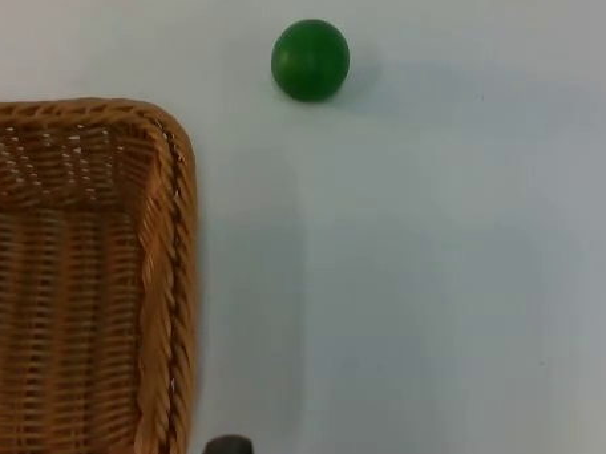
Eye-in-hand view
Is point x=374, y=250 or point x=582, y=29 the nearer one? point x=374, y=250
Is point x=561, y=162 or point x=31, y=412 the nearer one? point x=31, y=412
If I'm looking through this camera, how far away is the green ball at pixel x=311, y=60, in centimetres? about 43.7 centimetres
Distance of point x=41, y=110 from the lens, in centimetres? about 38.5 centimetres
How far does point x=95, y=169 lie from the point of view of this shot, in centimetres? about 40.6 centimetres
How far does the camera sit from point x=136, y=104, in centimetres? about 38.7 centimetres
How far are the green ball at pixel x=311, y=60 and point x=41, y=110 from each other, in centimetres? about 14.2 centimetres
